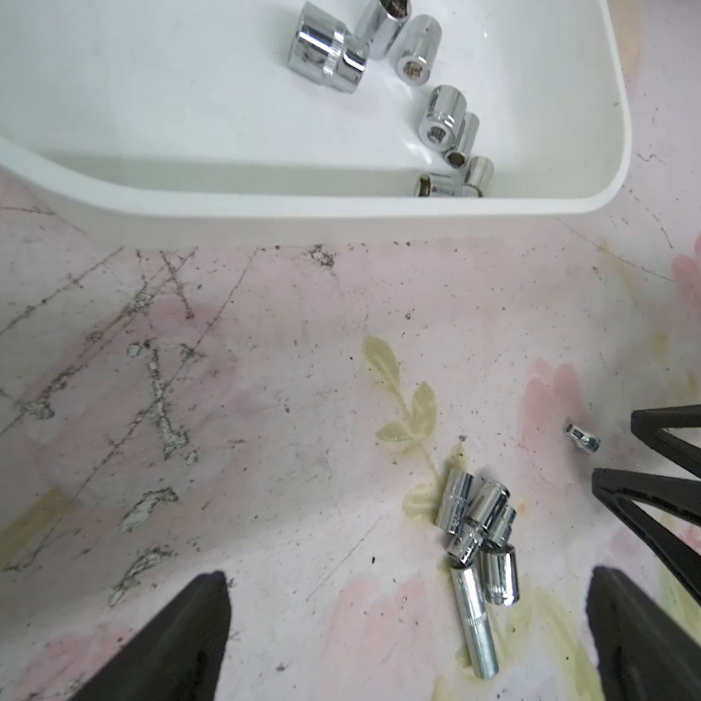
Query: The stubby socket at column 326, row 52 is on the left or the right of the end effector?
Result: left
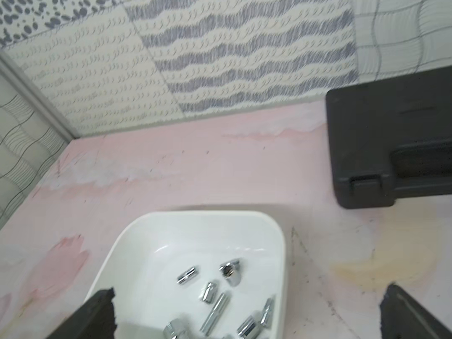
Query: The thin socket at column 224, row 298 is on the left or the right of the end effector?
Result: left
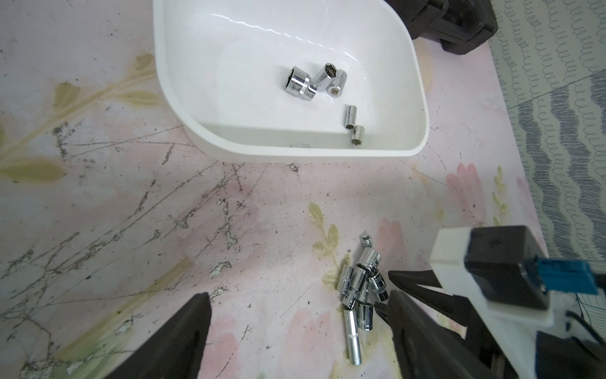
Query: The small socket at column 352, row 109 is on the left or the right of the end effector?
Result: right
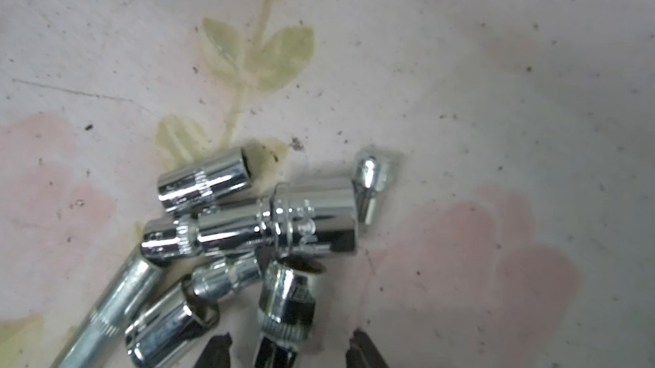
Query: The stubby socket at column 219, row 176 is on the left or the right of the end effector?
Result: left
